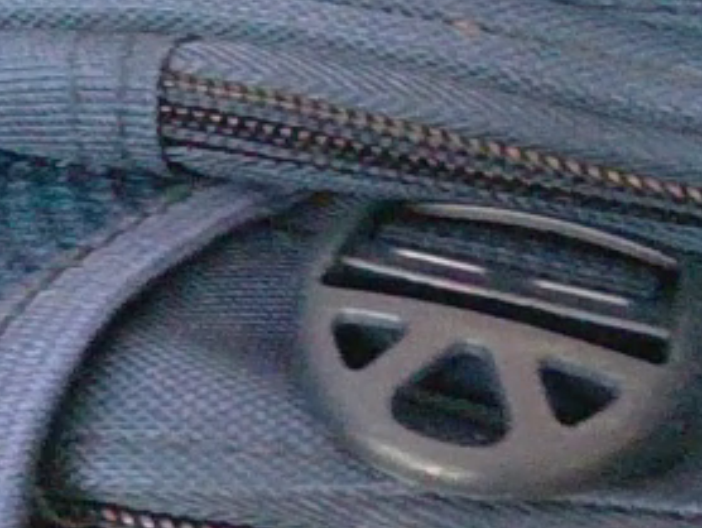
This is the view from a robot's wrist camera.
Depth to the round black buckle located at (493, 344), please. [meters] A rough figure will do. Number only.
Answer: 0.07
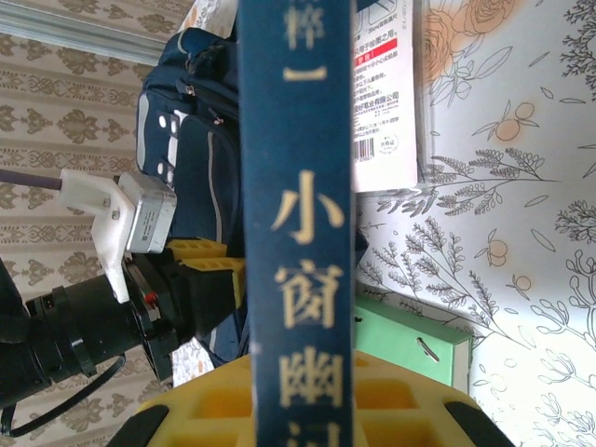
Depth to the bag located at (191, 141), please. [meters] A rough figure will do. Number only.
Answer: 0.35
